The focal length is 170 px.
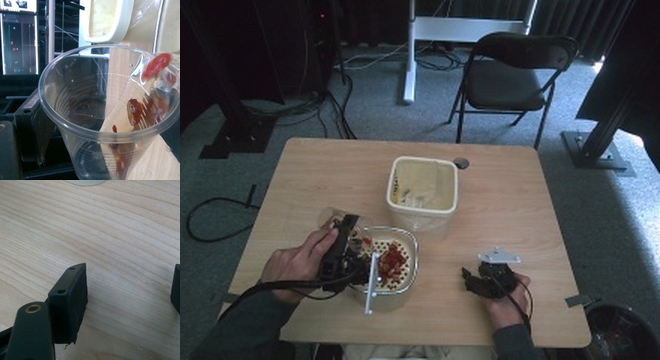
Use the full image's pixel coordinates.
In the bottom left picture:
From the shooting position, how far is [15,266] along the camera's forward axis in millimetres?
129

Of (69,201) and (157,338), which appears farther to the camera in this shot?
(69,201)

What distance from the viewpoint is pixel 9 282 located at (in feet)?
0.407

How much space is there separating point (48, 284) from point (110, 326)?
49 millimetres

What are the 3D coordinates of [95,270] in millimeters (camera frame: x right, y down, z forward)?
(4, 0, 119)

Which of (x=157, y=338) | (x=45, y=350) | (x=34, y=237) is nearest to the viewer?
(x=45, y=350)

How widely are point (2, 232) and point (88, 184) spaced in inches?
3.28

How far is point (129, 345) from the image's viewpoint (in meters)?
0.095

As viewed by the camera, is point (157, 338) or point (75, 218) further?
point (75, 218)

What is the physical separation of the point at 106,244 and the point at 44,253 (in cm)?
4.6

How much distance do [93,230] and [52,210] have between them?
0.136 ft

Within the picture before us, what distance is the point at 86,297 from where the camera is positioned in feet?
0.356

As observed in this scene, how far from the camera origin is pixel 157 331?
0.096m

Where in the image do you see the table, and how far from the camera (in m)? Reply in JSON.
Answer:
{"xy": [143, 222], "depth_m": 0.133}

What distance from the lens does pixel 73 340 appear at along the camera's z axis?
72mm

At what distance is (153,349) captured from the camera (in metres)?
0.092

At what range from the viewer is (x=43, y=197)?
159 millimetres

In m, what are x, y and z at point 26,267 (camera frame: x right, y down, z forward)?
(-0.043, -0.002, 0.128)
